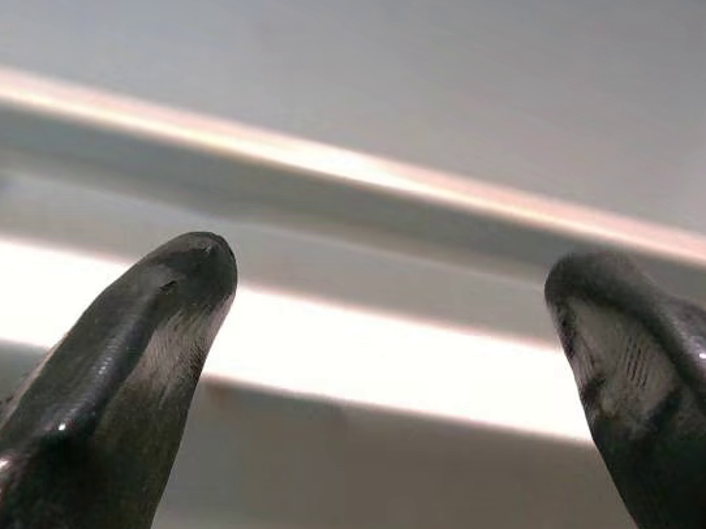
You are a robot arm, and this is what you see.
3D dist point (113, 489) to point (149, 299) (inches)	1
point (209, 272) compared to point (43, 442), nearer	point (43, 442)
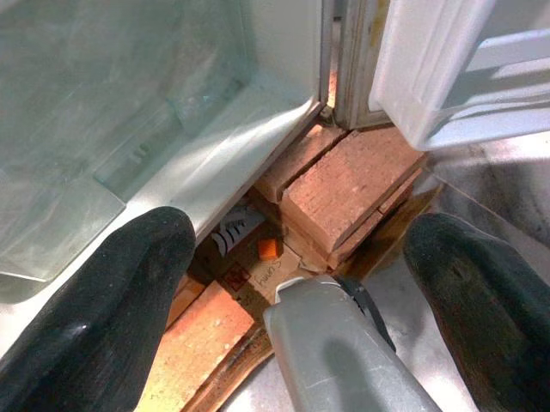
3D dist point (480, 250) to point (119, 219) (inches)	16
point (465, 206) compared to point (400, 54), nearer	point (400, 54)
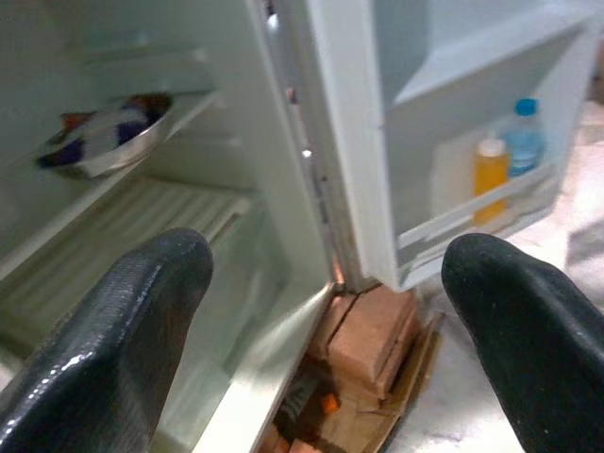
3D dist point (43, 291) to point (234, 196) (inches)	12
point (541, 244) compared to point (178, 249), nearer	point (178, 249)
